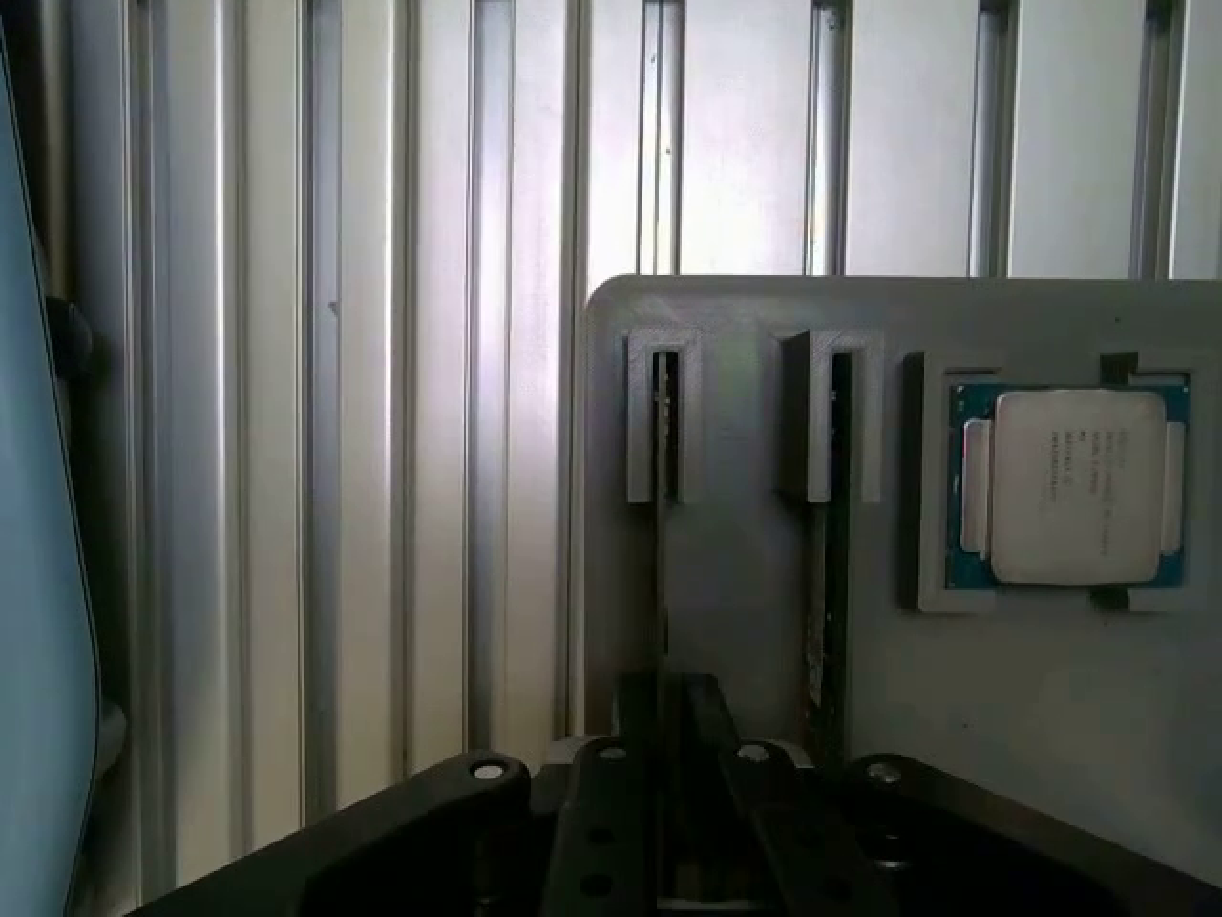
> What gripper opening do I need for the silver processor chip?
3.8 centimetres wide.
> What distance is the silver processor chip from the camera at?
16.1 centimetres.
